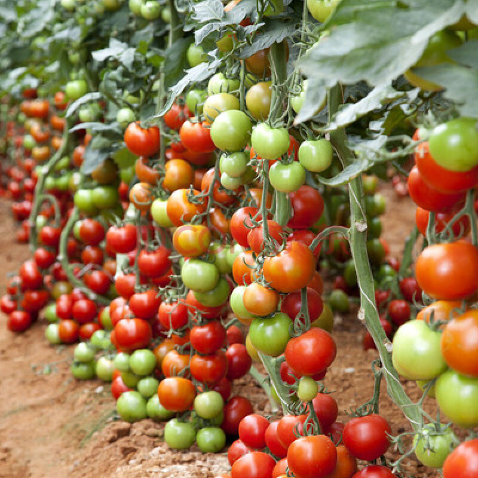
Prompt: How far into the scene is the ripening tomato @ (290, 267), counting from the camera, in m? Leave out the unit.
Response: 1.143

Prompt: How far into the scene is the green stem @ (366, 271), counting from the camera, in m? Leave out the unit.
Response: 1.157

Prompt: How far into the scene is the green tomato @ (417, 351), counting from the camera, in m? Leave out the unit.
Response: 0.955

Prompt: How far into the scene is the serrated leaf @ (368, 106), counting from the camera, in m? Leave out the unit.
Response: 1.010

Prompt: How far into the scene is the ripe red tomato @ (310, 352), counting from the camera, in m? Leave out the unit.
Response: 1.138

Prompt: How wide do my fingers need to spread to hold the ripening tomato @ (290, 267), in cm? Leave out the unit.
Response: 6.7

